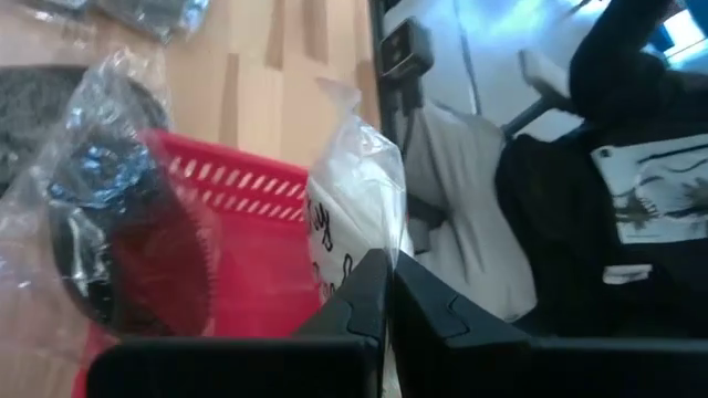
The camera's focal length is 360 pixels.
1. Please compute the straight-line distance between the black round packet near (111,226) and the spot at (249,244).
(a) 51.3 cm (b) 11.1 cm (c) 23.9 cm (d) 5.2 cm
b
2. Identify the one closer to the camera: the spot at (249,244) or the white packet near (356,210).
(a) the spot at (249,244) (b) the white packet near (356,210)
b
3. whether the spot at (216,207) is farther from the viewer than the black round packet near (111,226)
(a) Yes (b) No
a
